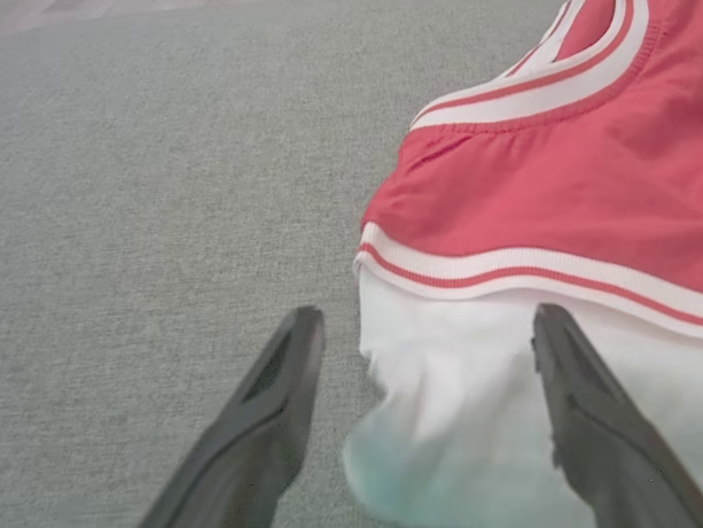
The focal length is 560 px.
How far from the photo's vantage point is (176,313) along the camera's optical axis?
191 mm

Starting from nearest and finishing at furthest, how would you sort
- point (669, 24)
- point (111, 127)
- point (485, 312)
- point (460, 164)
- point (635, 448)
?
1. point (635, 448)
2. point (485, 312)
3. point (460, 164)
4. point (669, 24)
5. point (111, 127)

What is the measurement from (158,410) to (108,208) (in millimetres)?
100

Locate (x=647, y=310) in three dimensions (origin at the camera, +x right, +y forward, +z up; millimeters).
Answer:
(83, 147, -13)

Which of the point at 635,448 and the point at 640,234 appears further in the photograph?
the point at 640,234

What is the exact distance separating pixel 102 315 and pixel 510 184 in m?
0.143

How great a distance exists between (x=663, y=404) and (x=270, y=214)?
0.484 ft

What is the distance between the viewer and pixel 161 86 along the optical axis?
30.3 centimetres

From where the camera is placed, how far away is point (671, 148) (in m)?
0.185

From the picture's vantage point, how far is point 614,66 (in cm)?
20.6

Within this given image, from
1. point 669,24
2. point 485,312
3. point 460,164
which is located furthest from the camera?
point 669,24

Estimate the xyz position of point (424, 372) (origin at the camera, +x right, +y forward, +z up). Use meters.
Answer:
(0.019, 0.144, -0.028)

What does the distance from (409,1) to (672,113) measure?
0.693ft

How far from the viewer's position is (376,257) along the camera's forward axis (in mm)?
177

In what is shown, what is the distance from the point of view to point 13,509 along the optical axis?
0.518 feet

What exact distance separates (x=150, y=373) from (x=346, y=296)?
0.208 feet

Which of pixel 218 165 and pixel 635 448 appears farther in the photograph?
pixel 218 165

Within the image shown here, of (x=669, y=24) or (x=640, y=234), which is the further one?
(x=669, y=24)

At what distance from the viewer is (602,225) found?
0.166 meters

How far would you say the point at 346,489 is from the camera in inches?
5.69

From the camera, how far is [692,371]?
5.25 inches

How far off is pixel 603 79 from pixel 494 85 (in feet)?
0.136

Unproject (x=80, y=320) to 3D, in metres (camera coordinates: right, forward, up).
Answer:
(-0.088, 0.196, -0.019)
